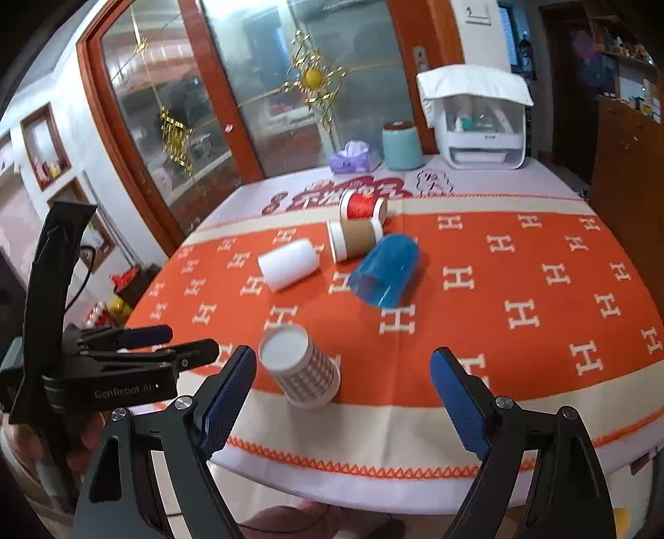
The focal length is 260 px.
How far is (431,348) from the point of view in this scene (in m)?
0.304

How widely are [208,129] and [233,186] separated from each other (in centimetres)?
89.2

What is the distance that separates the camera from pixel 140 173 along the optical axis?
100.8 centimetres

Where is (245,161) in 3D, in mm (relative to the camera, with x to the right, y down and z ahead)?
(-402, -518, 935)

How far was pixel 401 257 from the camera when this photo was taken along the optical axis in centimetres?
35.5

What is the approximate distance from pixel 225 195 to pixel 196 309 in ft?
5.338

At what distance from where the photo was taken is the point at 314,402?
0.907 feet

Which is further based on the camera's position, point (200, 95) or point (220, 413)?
point (200, 95)

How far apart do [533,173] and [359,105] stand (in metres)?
0.638

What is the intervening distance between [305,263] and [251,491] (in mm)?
883

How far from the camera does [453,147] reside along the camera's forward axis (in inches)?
23.87

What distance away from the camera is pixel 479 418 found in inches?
2.81

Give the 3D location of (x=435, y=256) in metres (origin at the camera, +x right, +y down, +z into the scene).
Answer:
(0.163, -0.047, 0.418)

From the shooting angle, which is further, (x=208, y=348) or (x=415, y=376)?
(x=415, y=376)

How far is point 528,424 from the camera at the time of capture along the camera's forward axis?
0.201 ft

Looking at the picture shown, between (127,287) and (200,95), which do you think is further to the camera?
(127,287)

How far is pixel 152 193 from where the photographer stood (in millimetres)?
1130

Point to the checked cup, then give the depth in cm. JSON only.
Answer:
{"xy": [301, 365], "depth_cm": 23.7}
